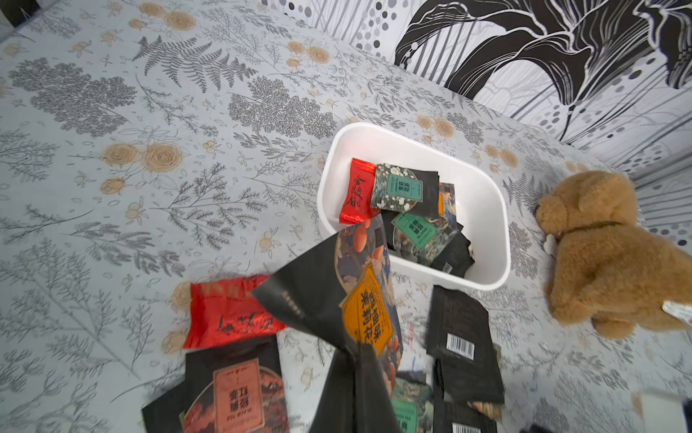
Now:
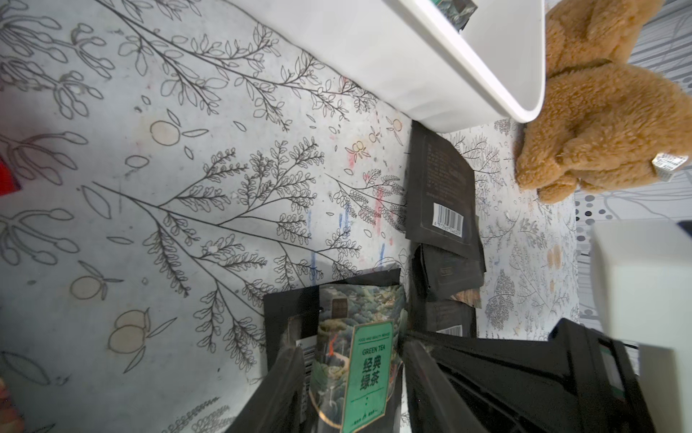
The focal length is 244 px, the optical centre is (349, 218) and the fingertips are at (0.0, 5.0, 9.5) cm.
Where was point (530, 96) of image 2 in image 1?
[499, 273]
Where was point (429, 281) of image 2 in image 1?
[444, 387]
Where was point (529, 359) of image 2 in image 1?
out of view
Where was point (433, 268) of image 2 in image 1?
[448, 378]
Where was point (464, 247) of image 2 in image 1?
[475, 367]
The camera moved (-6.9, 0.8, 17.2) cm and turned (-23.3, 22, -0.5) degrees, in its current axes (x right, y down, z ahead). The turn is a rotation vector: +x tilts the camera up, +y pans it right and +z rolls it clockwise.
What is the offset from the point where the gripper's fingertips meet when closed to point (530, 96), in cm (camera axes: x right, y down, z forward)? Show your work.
In image 1: (499, 273)
Lens distortion: small
Corrected for the turn = (499, 273) rotated by (23.3, -22, 0.5) degrees = (389, 171)
Shift in x = 389 - 530 = -141 px
Pixels from centre = 389 - 349 = 40 px
Depth = (focal length * move right - pixels from centre * move ahead) / shift = (244 * (-6.9) - 40 * 17.2) / (-141) = (-1683.6 - 688) / (-141) = -2371.6 / (-141) = 16.8 cm
Right of the camera: about 12.5 cm
Down from the camera: about -7.9 cm
Offset = (right, down, depth) - fingertips = (12.5, -7.9, 16.8) - (0.0, 5.0, 9.5) = (12.5, -12.9, 7.3) cm
Between the fingers? no
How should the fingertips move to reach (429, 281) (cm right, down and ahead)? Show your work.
In image 1: (444, 387)
Lens distortion: small
Corrected for the turn = (444, 387) rotated by (23.3, -22, 0.5) degrees = (337, 261)
Shift in x = 337 - 429 = -92 px
Pixels from centre = 337 - 349 = -12 px
Depth = (focal length * move right - pixels from centre * move ahead) / shift = (244 * (-6.9) - (-12) * 17.2) / (-92) = (-1683.6 - (-206.4)) / (-92) = -1477.2 / (-92) = 16.1 cm
Right of the camera: about 5.2 cm
Down from the camera: about 3.9 cm
Offset = (right, down, depth) - fingertips = (5.2, 3.9, 16.1) - (0.0, 5.0, 9.5) = (5.2, -1.1, 6.6) cm
Between the fingers? no
